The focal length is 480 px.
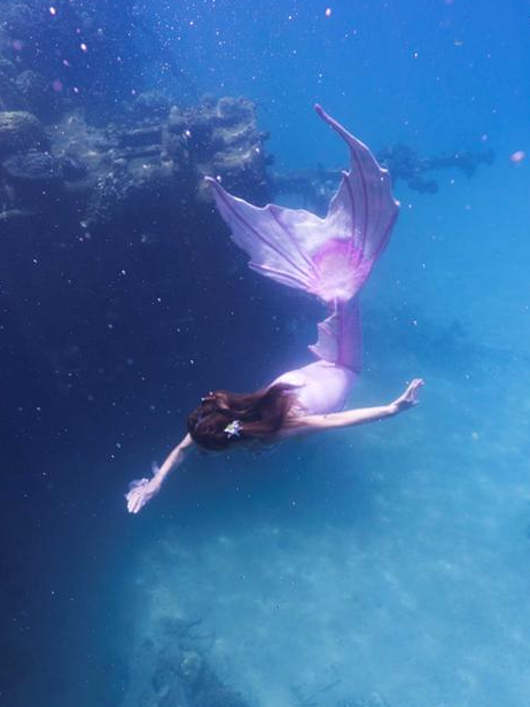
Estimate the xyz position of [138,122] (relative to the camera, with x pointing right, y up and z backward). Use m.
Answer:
(-4.03, 7.35, -15.21)

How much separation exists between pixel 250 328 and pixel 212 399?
8.75m

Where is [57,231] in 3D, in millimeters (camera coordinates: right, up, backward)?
(-4115, 2431, -9443)

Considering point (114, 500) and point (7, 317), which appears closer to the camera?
point (7, 317)

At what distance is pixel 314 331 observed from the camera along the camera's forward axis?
16.5 m

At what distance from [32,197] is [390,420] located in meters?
12.3

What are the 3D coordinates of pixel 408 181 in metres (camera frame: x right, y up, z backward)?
(6.66, 7.95, -22.44)

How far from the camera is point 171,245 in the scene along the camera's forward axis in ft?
33.6

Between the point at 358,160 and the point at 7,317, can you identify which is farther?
the point at 7,317

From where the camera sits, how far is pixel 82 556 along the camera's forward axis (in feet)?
34.5

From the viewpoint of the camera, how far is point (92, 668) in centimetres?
954

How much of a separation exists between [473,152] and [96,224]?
21.4 metres

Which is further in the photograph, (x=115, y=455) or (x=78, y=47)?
(x=78, y=47)

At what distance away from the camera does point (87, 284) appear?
9.84 m

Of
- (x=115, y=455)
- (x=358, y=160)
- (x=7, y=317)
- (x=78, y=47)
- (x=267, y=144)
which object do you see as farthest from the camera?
(x=267, y=144)

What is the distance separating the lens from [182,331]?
10869 mm

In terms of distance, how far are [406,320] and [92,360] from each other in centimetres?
1716

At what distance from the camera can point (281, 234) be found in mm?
4385

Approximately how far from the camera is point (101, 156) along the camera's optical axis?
35.7 ft

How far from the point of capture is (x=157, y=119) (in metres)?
15.2

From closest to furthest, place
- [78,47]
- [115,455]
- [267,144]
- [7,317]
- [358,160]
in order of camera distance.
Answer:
[358,160] → [7,317] → [115,455] → [78,47] → [267,144]

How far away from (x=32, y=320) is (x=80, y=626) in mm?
6415

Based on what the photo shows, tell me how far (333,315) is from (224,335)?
753cm
